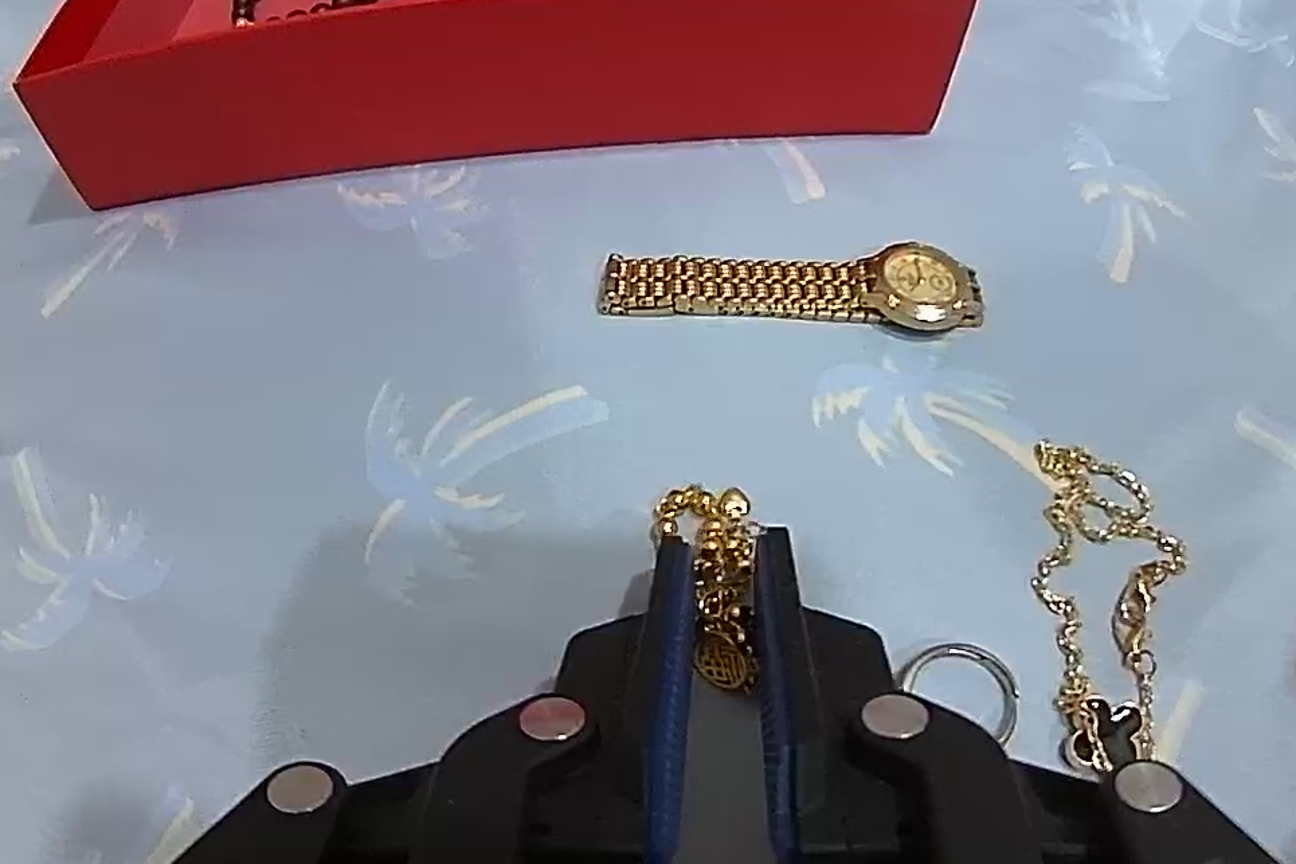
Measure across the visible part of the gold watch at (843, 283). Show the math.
True size ~ 7.8 cm
Edge pixels: (605, 269), (979, 291)
Size in the image = sqrt((979 - 605)**2 + (291 - 269)**2) = 375 px
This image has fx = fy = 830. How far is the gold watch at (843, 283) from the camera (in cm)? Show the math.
Distance from the camera = focal length * true size / size in the image = 830 * 7.8 / 375 = 17.3 cm
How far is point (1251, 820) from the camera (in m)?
0.101
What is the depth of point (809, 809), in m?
0.069
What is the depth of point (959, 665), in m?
0.122
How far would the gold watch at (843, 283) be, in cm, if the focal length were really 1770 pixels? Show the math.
Distance from the camera = focal length * true size / size in the image = 1770 * 7.8 / 375 = 36.8 cm
